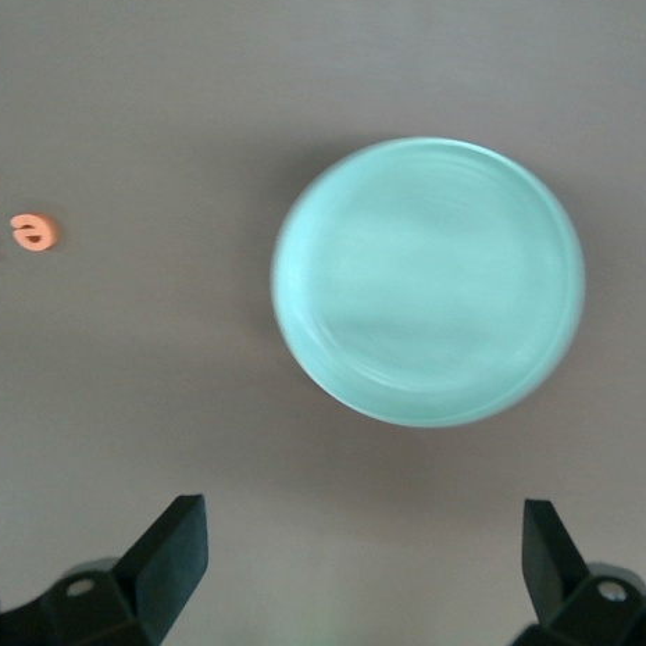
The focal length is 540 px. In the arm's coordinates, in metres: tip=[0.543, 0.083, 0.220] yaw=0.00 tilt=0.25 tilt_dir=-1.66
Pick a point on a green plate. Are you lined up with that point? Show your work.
Green plate: pixel (428, 279)
Where the gripper would land: (392, 285)
Gap right in the image ≈ 0.026 m
Gap up in the image ≈ 0.004 m
Image right, in the arm's axes = (cos(yaw), sin(yaw)) = (cos(0.00), sin(0.00)) = (1.000, 0.000)
Image up, in the arm's axes = (-sin(yaw), cos(yaw)) = (0.000, 1.000)
Move = gap right * image right + gap up * image up = 0.026 * (1.000, 0.000) + 0.004 * (0.000, 1.000) = (0.026, 0.004) m
Goal = tip + move = (0.543, 0.083) + (0.026, 0.004) = (0.569, 0.087) m
Length of the move = sqrt(0.026^2 + 0.004^2) = 0.026 m
Lined up (within 0.02 m)? 0.026 >= 0.02, so no
